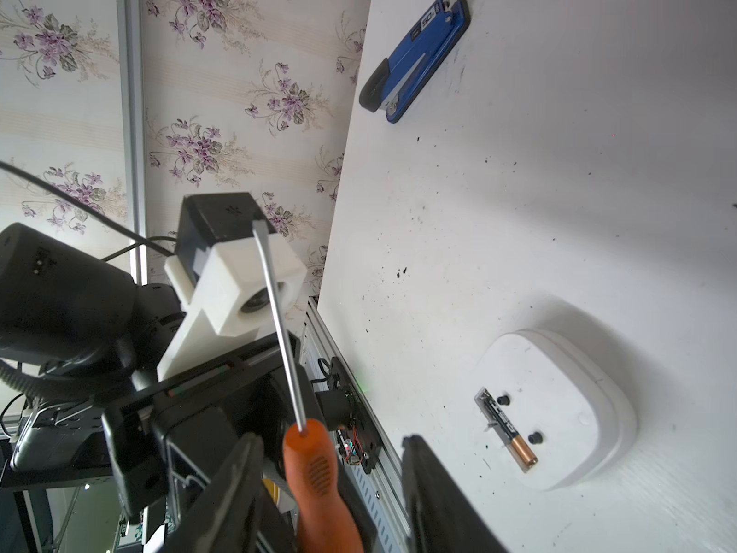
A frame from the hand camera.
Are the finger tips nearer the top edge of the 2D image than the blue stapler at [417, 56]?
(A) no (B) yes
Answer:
A
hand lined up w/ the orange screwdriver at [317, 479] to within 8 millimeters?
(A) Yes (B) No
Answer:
B
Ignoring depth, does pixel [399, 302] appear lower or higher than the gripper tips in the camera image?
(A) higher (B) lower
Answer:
A
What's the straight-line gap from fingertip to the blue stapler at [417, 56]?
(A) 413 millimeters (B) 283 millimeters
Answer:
A
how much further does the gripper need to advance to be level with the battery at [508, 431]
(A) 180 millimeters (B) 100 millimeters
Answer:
B
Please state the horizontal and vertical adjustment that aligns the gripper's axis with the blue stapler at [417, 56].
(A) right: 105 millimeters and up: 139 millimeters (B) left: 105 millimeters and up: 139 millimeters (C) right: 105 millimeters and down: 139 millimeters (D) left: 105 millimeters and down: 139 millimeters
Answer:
A
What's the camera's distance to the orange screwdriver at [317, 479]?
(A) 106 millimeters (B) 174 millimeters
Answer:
A
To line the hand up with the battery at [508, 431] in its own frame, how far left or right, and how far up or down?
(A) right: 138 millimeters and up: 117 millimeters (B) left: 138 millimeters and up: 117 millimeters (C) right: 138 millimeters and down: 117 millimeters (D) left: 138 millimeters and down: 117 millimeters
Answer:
C
